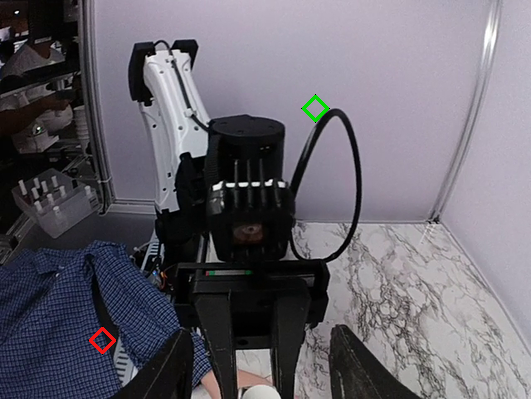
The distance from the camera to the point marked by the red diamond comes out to 38.9 cm.
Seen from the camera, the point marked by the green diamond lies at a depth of 65.9 cm.
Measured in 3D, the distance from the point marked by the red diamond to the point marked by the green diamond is 66.0 cm.
